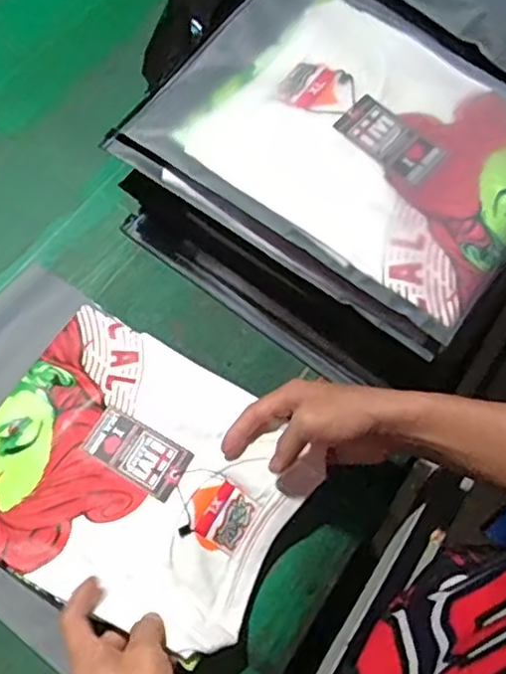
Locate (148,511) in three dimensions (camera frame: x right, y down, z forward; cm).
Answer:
(-8.9, 14.8, 56.3)

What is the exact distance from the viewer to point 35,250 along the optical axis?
677 millimetres

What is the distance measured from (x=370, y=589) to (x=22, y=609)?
0.299 m

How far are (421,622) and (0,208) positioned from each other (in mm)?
572

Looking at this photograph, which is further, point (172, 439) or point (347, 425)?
point (172, 439)

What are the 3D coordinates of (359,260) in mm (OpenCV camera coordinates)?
(85, -61, 517)

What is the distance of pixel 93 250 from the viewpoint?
679 millimetres

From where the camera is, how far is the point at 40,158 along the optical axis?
72.4 centimetres

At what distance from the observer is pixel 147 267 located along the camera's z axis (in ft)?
2.213

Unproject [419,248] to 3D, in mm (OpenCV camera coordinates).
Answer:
(132, -71, 517)

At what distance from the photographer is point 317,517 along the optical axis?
589 mm

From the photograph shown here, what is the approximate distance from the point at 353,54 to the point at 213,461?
14.97 inches

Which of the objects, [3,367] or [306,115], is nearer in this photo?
[306,115]

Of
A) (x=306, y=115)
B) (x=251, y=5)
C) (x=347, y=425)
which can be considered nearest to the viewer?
(x=347, y=425)

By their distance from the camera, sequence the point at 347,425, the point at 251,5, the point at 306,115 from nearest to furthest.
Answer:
the point at 347,425, the point at 306,115, the point at 251,5

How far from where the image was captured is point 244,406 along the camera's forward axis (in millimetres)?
583

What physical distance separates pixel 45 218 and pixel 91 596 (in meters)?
0.392

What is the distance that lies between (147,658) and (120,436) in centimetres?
19.5

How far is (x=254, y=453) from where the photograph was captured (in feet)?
1.859

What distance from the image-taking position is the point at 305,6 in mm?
598

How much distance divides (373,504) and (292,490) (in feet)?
0.285

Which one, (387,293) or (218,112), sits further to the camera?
(218,112)

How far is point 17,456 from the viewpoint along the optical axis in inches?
22.69
